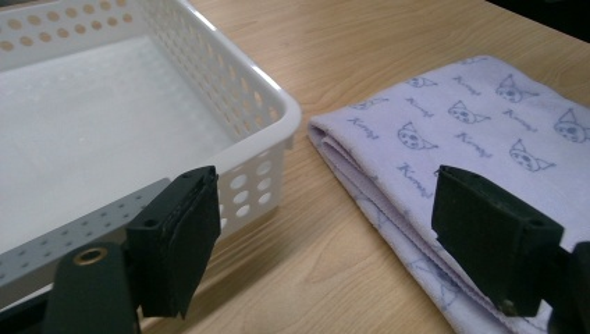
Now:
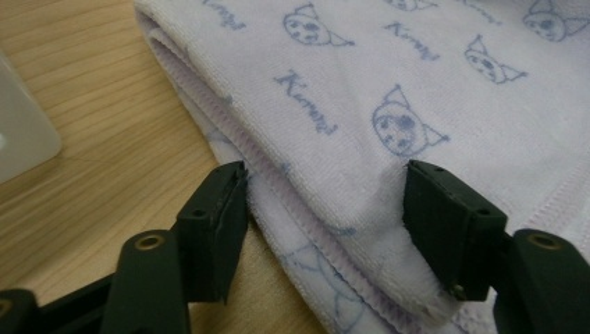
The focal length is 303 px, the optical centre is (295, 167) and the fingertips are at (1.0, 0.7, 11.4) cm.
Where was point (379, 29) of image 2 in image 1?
[452, 138]
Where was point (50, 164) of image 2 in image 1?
[273, 210]
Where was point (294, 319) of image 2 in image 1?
[416, 300]
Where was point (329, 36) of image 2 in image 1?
[423, 143]
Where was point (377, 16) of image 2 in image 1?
[451, 128]
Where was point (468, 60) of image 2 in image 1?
[511, 156]
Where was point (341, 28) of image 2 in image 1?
[429, 137]
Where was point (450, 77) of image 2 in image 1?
[499, 168]
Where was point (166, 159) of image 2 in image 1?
[331, 209]
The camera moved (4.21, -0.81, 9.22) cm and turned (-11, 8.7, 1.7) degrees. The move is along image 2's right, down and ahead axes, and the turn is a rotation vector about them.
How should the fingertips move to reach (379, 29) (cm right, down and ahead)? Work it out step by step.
Match in image 1: (452, 138)
Lens distortion: small
Without the rotation = (452, 138) rotated by (11, -8.7, -1.7) degrees = (400, 77)
Parallax in y = 77 - 29 = 48 px
Pixels from centre = 77 - 167 = -90 px
Depth = (focal length * move down - pixels from centre * move ahead) / parallax = (303 * (-0.81) - (-90) * 9.22) / 48 = (-245.43 - (-829.8)) / 48 = 584.37 / 48 = 12.2 cm
Right of the camera = (x - centre x) * depth / focal length = (379 - 295) * 12.2 / 303 = 3.4 cm
Down from the camera = (y - centre y) * depth / focal length = (29 - 167) * 12.2 / 303 = -5.6 cm
Offset = (right, down, depth) - fingertips = (3.4, -5.6, 12.2) - (1.0, 0.7, 11.4) = (2.4, -6.3, 0.8) cm
Would the fingertips close on that exact spot? no
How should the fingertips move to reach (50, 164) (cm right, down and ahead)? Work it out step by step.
Match in image 1: (273, 210)
Lens distortion: small
Without the rotation = (273, 210) rotated by (11, -8.7, -1.7) degrees = (227, 153)
Parallax in x = 227 - 50 = 177 px
Pixels from centre = 227 - 295 = -68 px
Depth = (focal length * move right - pixels from centre * move ahead) / parallax = (303 * 4.21 - (-68) * 9.22) / 177 = (1275.63 - (-626.96)) / 177 = 1902.59 / 177 = 10.7 cm
Right of the camera = (x - centre x) * depth / focal length = (50 - 295) * 10.7 / 303 = -8.7 cm
Down from the camera = (y - centre y) * depth / focal length = (164 - 167) * 10.7 / 303 = -0.1 cm
Offset = (right, down, depth) - fingertips = (-8.7, -0.1, 10.7) - (1.0, 0.7, 11.4) = (-9.7, -0.8, -0.7) cm
Would the fingertips close on that exact spot? no
